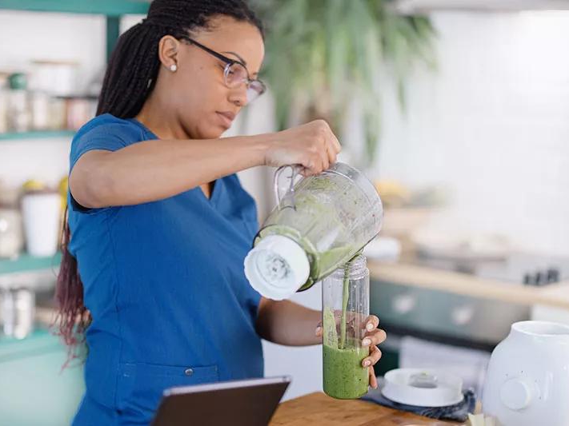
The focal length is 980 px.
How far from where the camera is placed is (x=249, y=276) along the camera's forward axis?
1.46m

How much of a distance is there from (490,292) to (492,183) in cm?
70

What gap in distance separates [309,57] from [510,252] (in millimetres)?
1164

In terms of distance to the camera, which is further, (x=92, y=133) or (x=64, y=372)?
(x=64, y=372)

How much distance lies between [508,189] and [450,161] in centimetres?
31

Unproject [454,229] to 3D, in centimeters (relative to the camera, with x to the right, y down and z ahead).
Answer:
(72, 7, 419)

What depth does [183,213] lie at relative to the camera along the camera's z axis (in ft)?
6.17

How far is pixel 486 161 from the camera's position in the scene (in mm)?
4118

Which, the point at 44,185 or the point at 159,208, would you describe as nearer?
the point at 159,208

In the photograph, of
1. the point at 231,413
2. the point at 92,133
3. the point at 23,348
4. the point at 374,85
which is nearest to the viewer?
the point at 231,413

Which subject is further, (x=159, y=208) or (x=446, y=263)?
(x=446, y=263)

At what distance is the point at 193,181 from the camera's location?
1546 millimetres

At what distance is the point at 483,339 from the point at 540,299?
360mm

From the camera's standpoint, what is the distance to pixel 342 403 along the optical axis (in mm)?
2034

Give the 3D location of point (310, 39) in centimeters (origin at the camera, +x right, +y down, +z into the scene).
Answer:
(11, -73, 414)

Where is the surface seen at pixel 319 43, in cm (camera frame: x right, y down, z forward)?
(15, -71, 413)

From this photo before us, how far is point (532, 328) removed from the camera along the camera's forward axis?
5.86 feet

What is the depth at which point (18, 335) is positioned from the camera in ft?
11.8

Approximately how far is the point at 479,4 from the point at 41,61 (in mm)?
1727

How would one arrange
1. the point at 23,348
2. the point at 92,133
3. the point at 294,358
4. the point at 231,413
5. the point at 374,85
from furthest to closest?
1. the point at 374,85
2. the point at 23,348
3. the point at 294,358
4. the point at 92,133
5. the point at 231,413

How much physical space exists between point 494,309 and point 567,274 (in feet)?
1.15

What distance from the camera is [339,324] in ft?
5.59

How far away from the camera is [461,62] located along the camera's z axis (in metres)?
4.16
